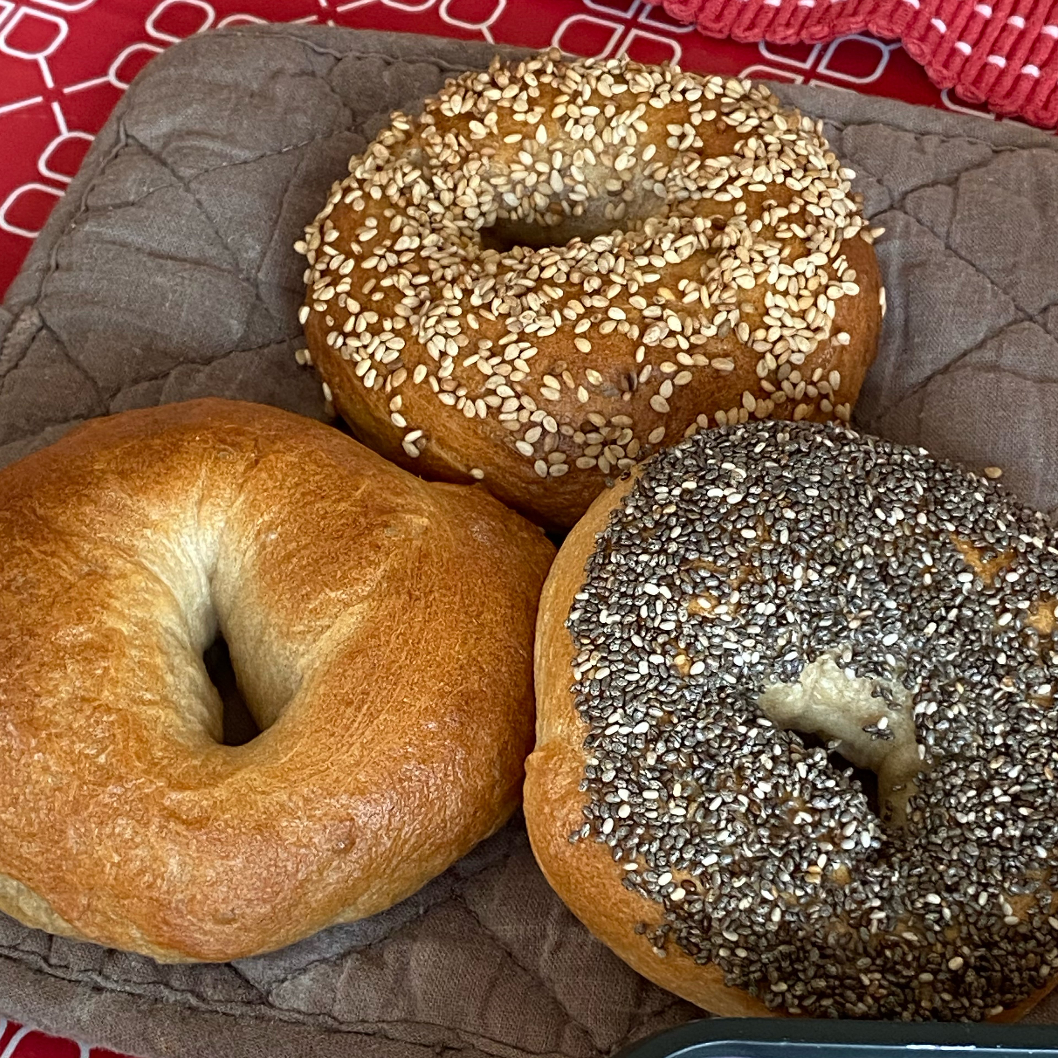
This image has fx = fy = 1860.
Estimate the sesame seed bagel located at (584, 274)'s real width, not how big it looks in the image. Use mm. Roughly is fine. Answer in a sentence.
The physical width of the sesame seed bagel located at (584, 274) comes out to 107 millimeters.
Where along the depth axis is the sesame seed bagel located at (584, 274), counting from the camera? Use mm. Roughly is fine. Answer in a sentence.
The sesame seed bagel located at (584, 274) has a depth from the camera of 337 millimeters.
